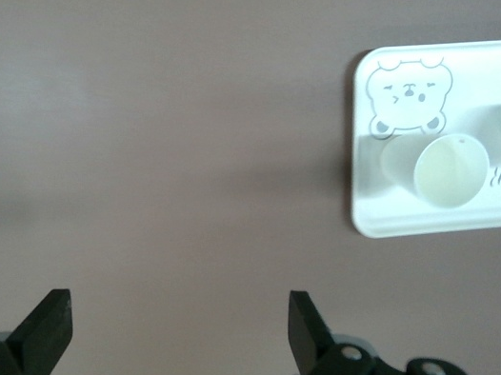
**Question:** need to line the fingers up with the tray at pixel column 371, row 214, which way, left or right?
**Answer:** Right.

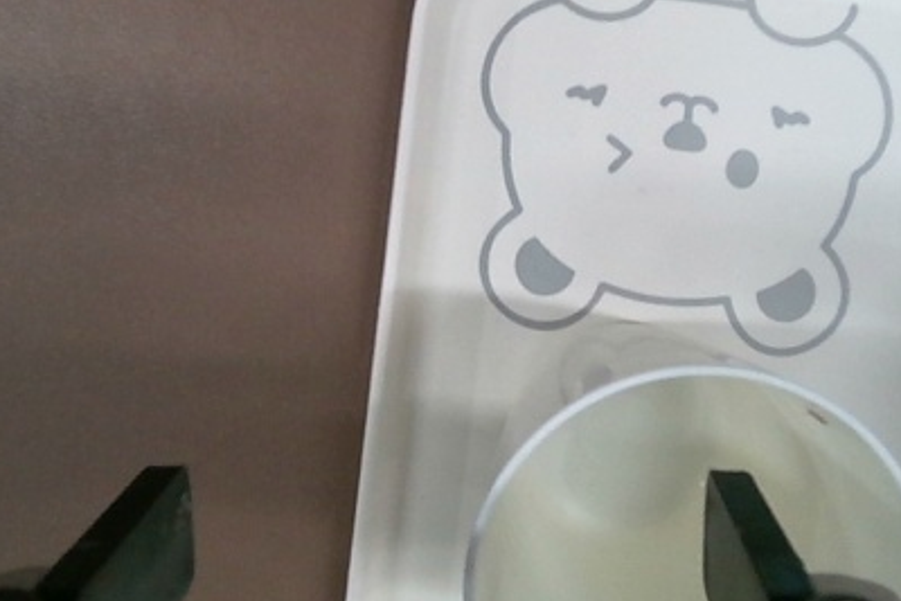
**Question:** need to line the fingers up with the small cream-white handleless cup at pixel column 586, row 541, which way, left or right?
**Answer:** Right.

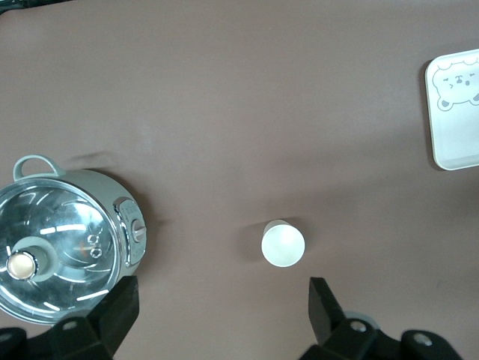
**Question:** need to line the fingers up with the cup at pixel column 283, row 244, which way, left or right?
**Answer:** Right.

